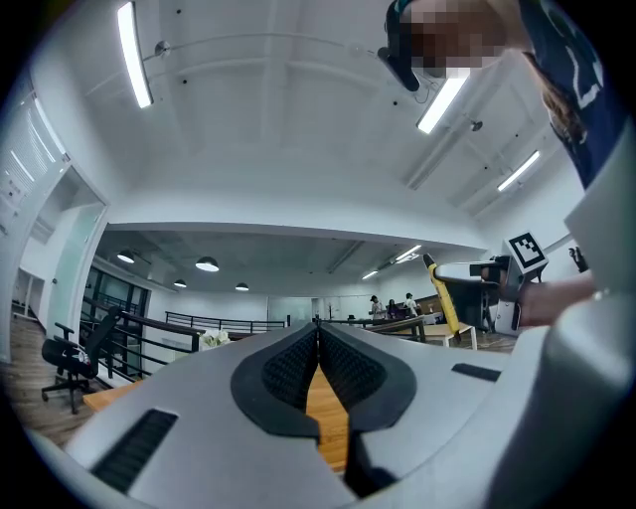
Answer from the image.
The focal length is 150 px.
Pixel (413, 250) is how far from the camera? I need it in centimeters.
448.2 cm.
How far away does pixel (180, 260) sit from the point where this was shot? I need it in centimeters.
It's roughly 536.3 cm from the lens.
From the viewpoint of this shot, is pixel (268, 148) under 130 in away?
Yes.
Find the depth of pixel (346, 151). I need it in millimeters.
Somewhere near 2448 mm.
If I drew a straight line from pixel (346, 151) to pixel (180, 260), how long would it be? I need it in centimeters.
Around 767.4 cm, point to point.
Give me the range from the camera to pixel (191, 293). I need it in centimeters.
605.6 cm, roughly.
